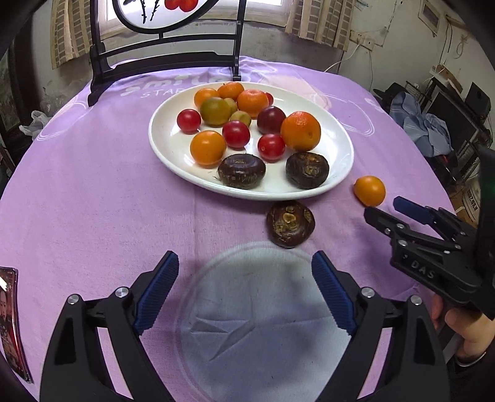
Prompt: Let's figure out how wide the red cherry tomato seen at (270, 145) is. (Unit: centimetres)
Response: 2.9 centimetres.

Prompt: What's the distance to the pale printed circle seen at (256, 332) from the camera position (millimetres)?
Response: 119 millimetres.

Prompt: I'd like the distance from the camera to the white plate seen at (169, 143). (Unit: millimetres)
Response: 201 millimetres.

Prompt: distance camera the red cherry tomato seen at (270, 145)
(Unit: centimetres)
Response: 19.0 centimetres.

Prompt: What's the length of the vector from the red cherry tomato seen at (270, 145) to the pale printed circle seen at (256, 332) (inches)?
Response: 6.8 inches.

